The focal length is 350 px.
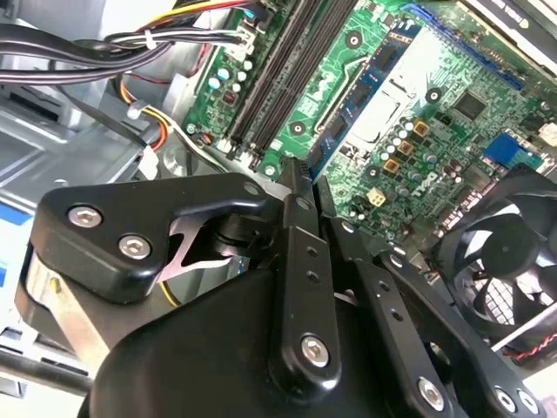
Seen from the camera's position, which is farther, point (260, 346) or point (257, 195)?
point (257, 195)

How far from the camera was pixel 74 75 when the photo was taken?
0.186 metres

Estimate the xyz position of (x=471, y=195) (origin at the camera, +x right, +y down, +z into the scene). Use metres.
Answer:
(0.169, -0.009, 0.298)

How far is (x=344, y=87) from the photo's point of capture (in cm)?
25.7

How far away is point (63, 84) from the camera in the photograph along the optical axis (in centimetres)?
18.6

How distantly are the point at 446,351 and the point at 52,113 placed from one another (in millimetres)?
314

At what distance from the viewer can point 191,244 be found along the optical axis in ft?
0.337

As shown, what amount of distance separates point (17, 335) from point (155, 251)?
17.0 cm

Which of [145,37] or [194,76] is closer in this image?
[145,37]

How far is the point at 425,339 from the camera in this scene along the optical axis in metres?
0.105

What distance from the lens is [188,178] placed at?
106mm

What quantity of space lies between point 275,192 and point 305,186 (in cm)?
1.7

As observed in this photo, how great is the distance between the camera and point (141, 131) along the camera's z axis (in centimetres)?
24.9

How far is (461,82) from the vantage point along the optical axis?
0.835ft

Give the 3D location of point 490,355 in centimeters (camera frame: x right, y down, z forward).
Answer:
(5.9, 4.1, 9.4)

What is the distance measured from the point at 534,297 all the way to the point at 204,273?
0.830ft

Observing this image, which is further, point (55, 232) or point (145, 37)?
point (145, 37)

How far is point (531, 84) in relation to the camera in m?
0.215

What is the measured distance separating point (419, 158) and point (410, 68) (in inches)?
2.93

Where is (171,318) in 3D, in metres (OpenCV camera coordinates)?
(-0.021, 0.022, 0.067)

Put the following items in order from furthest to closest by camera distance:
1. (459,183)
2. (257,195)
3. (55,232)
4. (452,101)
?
(459,183)
(452,101)
(257,195)
(55,232)

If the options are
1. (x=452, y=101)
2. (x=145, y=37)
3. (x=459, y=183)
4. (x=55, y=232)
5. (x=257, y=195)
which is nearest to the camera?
(x=55, y=232)

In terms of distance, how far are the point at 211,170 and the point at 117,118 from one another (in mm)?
87
